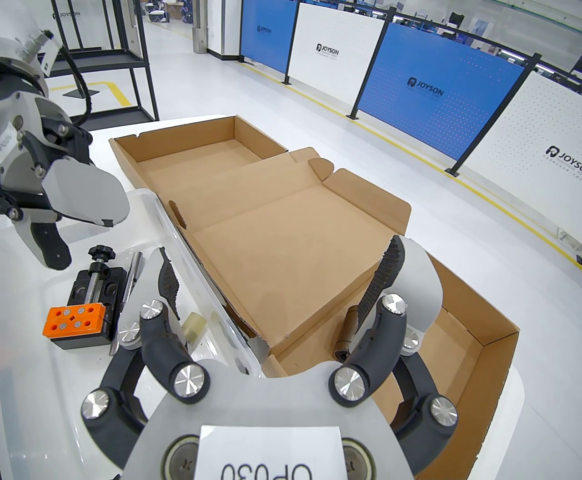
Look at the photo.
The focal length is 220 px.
<question>What's the camera's distance to the orange-and-black vise located at (84,313)?</question>
<answer>0.8 feet or so.</answer>
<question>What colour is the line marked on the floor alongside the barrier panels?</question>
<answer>Yellow.</answer>
<question>Could you check if the spot at pixel (320,216) is closer to the camera than 2 feet? Reply YES or NO.</question>
<answer>YES</answer>
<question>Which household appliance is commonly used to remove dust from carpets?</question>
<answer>A vacuum cleaner.</answer>
<question>Which has the lower depth value, the small beige cap located at (196,326) or the spot at pixel (324,58)?</question>
<answer>That's the small beige cap located at (196,326).</answer>
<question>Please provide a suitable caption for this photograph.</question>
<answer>A robotic gripper is positioned above a workstation holding an open cardboard box and a plastic tray.</answer>
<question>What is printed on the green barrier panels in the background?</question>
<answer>The panels are blue and white, not green; they read "JOYSON".</answer>
